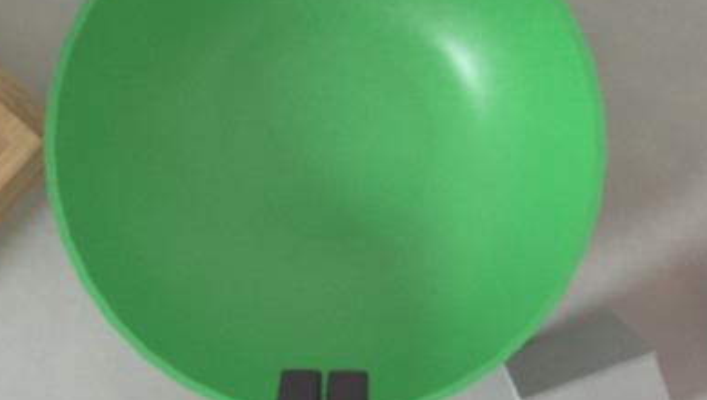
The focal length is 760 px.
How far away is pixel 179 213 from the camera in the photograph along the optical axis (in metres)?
0.253

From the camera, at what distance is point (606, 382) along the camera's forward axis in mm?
225

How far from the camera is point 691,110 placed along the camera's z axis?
0.255 m

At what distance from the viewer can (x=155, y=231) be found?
247 millimetres

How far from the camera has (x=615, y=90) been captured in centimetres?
25.6

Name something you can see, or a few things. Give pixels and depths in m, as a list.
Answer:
- bowl (324,140): 0.258 m

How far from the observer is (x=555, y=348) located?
255mm

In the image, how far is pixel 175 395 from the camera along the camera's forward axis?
27.6 centimetres

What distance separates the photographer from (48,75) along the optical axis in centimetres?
26.4
